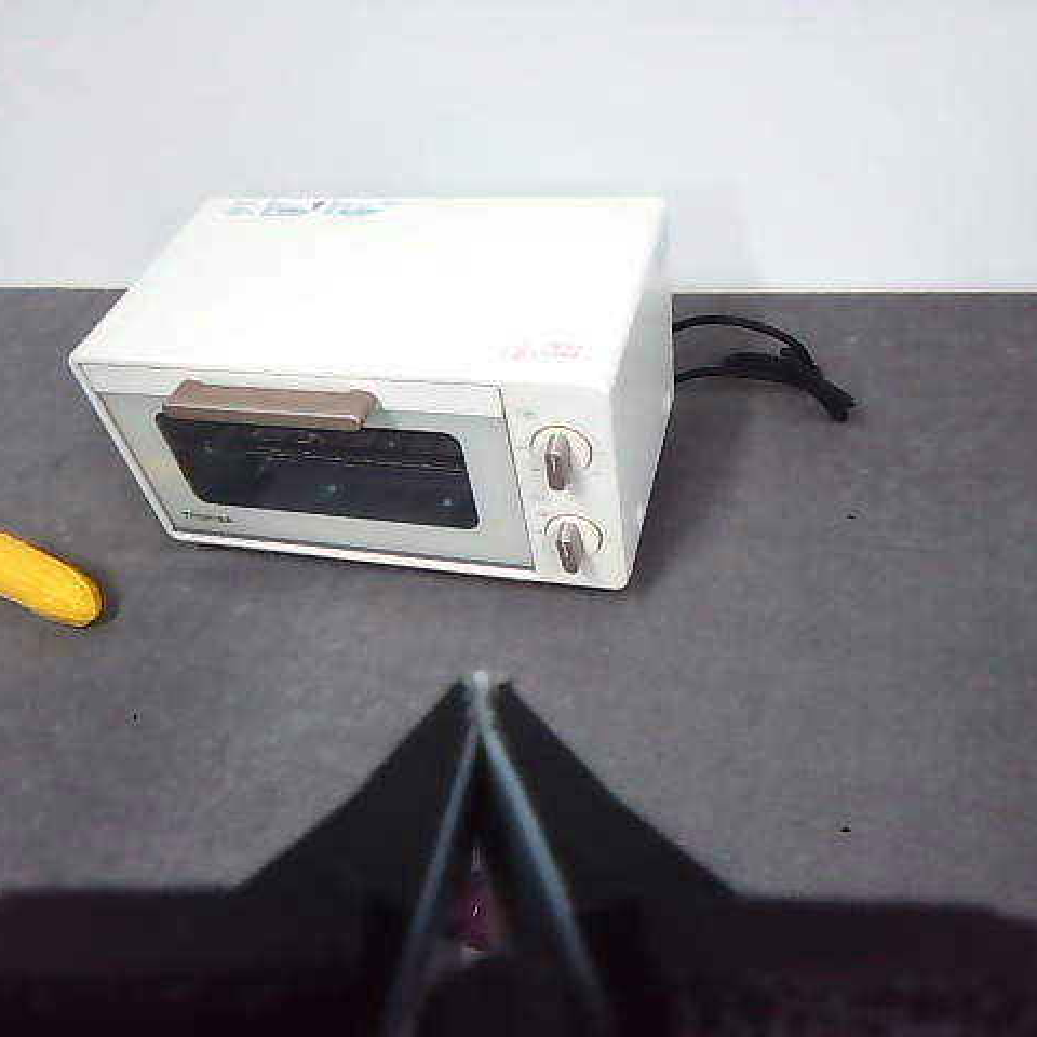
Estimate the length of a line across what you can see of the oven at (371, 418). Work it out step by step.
True size ~ 26.3 cm
Opposite edges: (371, 199), (371, 560)
Apparent size = 560 - 199 = 361 px
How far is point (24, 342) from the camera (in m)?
1.045
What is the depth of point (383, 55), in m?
0.832
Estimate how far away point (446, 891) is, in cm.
9.5
